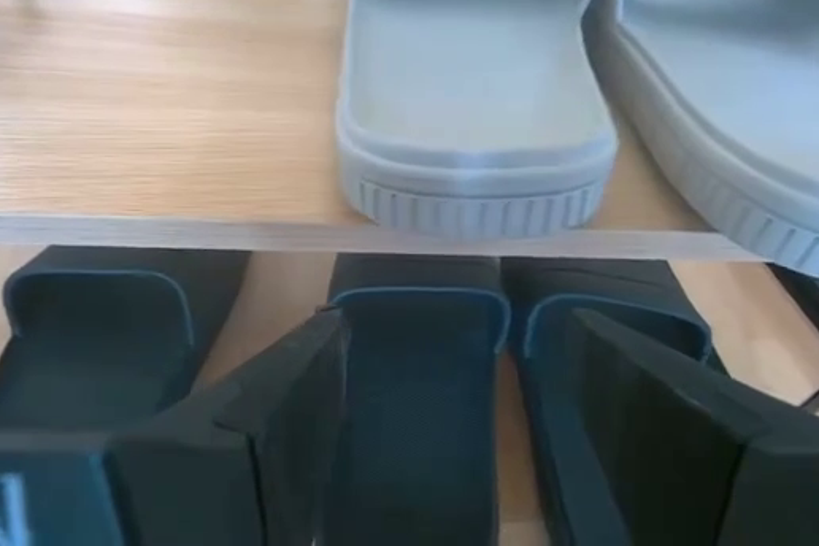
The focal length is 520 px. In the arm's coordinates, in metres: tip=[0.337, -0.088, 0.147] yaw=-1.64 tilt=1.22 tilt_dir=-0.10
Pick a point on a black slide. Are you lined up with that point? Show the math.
Black slide: at (411, 497)
Spot straight below the gripper: (450, 384)
Error right in the picture: about 0.001 m
Error up in the picture: about 0.028 m, after correcting for the viewing angle (in raw pixels, the point is below the landing spot)
Picture right, in the arm's axes = (cos(yaw), sin(yaw)) = (cos(-1.64), sin(-1.64)) = (-0.069, -0.998)
Picture up, in the arm's axes = (-sin(yaw), cos(yaw)) = (0.998, -0.069)
Move = error right * picture right + error up * picture up = 0.001 * (-0.069, -0.998) + 0.028 * (0.998, -0.069) = (0.028, -0.003) m
Goal = tip + move = (0.337, -0.088) + (0.028, -0.003) = (0.365, -0.091) m
Length of the move = sqrt(0.028^2 + (-0.003)^2) = 0.028 m
Lined up (within 0.02 m)? 0.028 >= 0.02, so no
